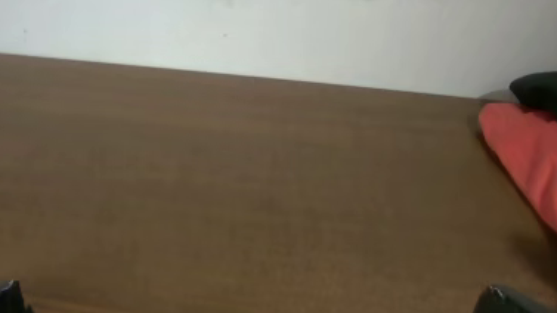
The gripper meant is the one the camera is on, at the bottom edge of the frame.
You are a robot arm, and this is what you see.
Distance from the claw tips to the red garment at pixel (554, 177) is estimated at 424 mm.
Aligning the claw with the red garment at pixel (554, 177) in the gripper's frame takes 268 mm right and 141 mm down.
